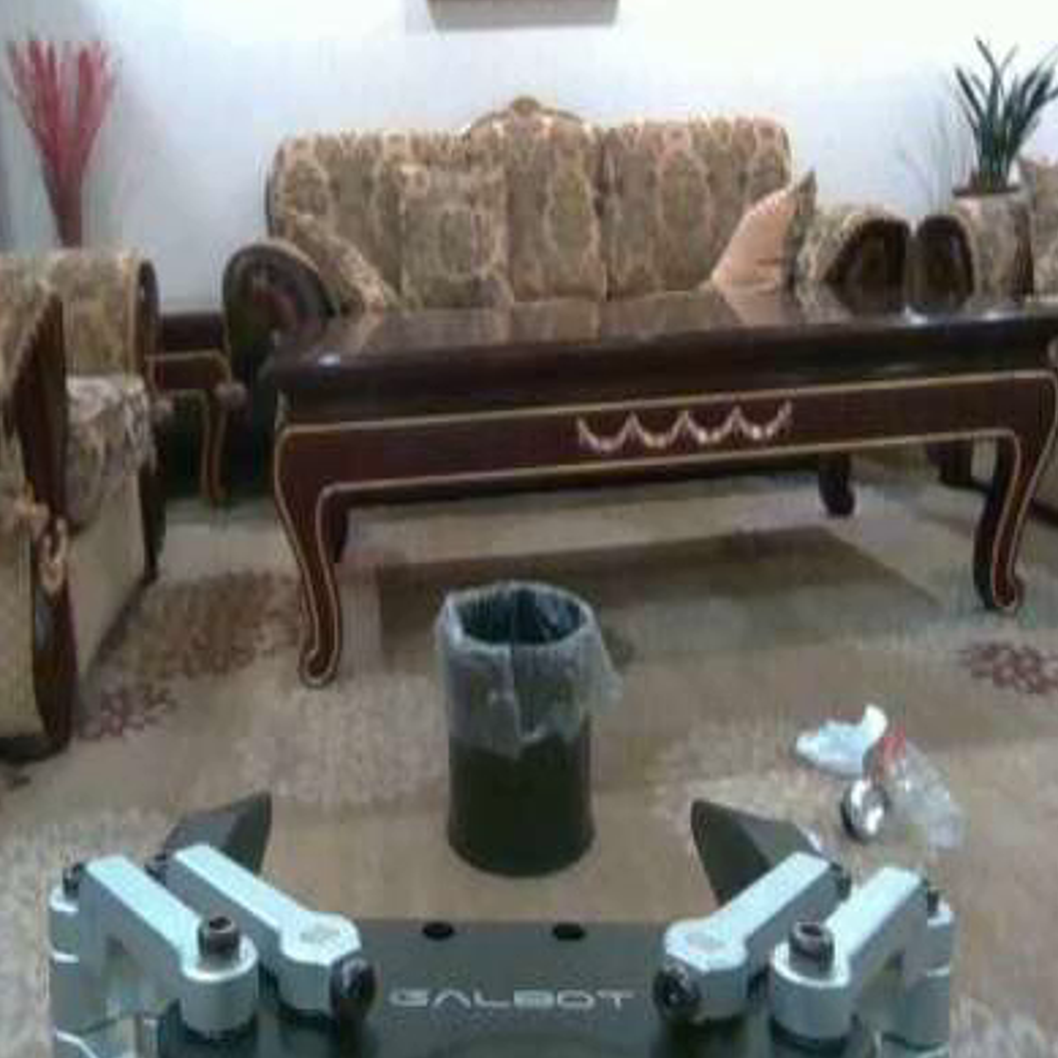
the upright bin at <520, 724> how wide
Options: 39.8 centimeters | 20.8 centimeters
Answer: 20.8 centimeters
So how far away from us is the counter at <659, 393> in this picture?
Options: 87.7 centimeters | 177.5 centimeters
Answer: 177.5 centimeters
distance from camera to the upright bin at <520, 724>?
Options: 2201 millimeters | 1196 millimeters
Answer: 1196 millimeters
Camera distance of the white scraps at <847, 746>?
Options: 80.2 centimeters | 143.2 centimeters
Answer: 143.2 centimeters
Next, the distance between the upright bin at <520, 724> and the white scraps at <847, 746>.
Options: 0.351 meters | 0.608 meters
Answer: 0.608 meters
